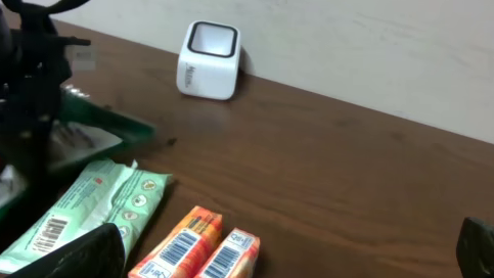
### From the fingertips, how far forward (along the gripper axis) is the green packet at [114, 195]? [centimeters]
16.1 centimeters.

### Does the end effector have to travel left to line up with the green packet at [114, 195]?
yes

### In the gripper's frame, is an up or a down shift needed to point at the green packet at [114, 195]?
Down.

